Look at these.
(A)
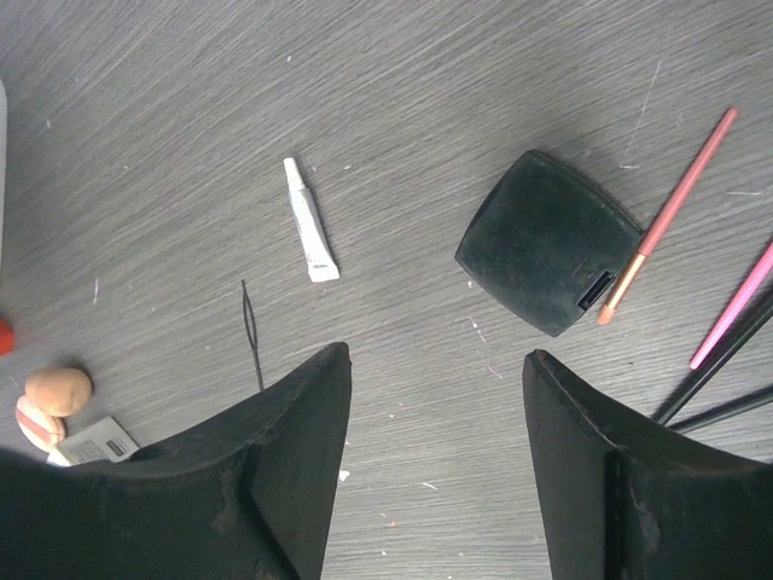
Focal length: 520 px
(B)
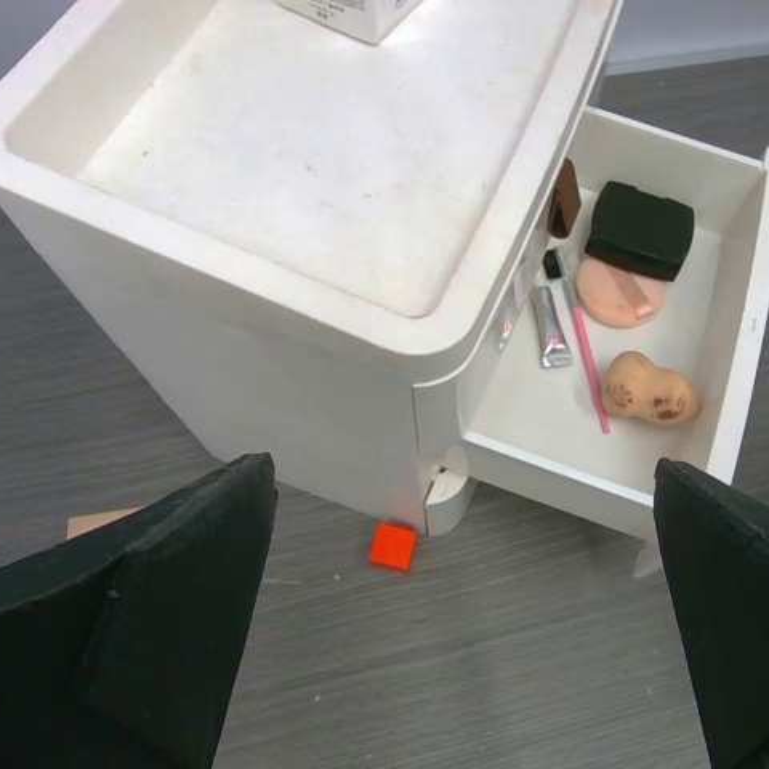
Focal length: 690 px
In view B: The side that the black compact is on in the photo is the right.
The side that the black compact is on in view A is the right.
